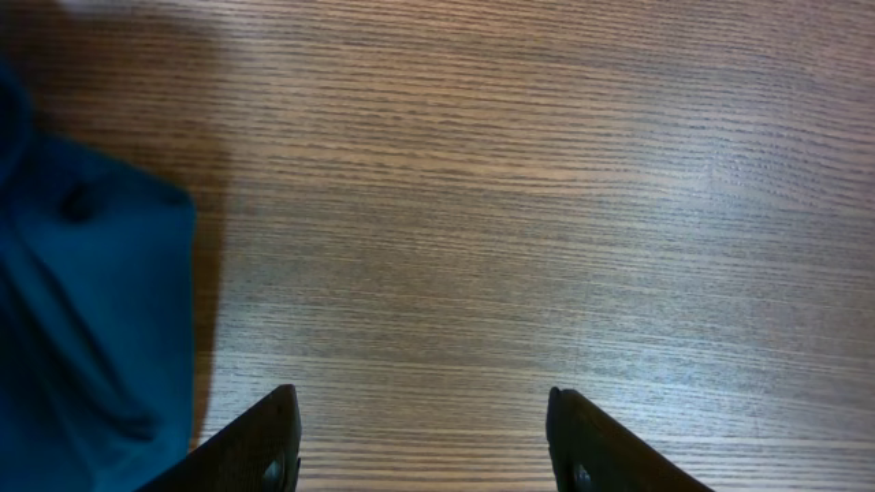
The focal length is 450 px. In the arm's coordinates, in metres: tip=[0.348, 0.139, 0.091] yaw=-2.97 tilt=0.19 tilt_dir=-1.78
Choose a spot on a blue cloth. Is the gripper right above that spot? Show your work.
Blue cloth: pixel (96, 219)
Where the gripper would land: (417, 267)
Offset right in the picture ≈ -0.121 m
Offset up in the picture ≈ 0.025 m
Picture right, in the arm's axes = (cos(yaw), sin(yaw)) = (cos(-2.97), sin(-2.97)) = (-0.985, -0.171)
Picture up, in the arm's axes = (-sin(yaw), cos(yaw)) = (0.171, -0.985)
Move = offset right × picture right + offset up × picture up = -0.121 × (-0.985, -0.171) + 0.025 × (0.171, -0.985) = (0.123, -0.004) m
Target = tip + move = (0.348, 0.139) + (0.123, -0.004) = (0.471, 0.135) m
Distance to move = √(0.123² + (-0.004)²) = 0.123 m
Lined up (within 0.02 m)? 0.123 ≥ 0.02, so no
